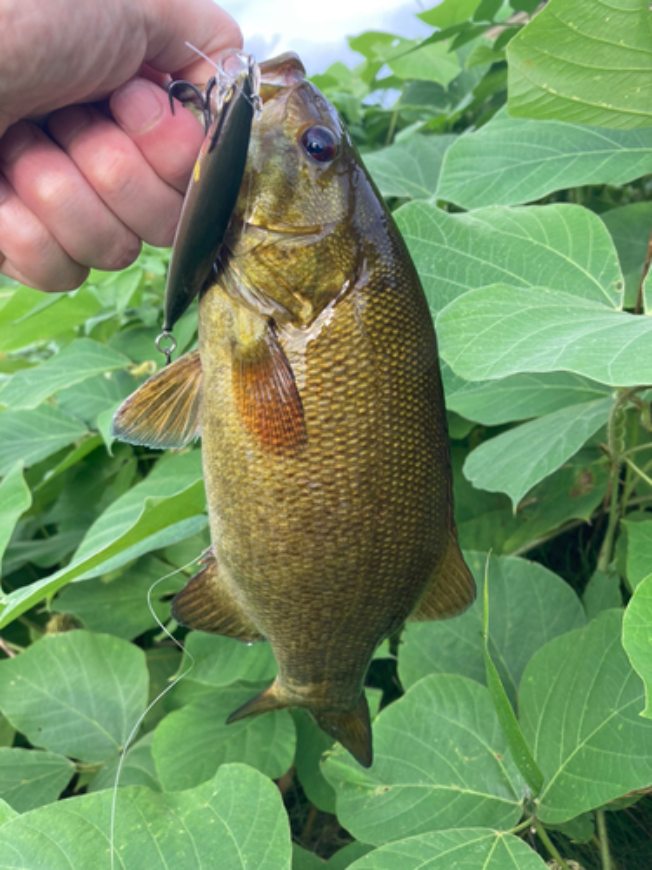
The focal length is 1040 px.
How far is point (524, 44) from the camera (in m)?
0.432
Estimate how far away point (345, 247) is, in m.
0.383
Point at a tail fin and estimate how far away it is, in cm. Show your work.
Position in the image: (327, 721)
Edges: (247, 702), (371, 736)
Span in the image = √((371 - 247)² + (736 - 702)²) = 129 px
Actual span ≈ 5.4 cm
Depth = focal length · actual span / span in the image = 1040 · 5.4 / 129 = 43.5 cm
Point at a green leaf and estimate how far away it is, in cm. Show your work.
Position in the image: (512, 251)
Edges: (407, 244), (616, 260)
Span in the image = √((616 - 407)² + (260 - 244)²) = 210 px
Actual span ≈ 9.8 cm
Depth = focal length · actual span / span in the image = 1040 · 9.8 / 210 = 48.5 cm
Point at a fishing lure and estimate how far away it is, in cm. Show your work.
Position in the image: (209, 181)
Edges: (167, 359), (240, 53)
Span in the image = √((240 - 167)² + (359 - 53)²) = 315 px
Actual span ≈ 10.9 cm
Depth = focal length · actual span / span in the image = 1040 · 10.9 / 315 = 36.0 cm
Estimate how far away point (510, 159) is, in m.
0.556
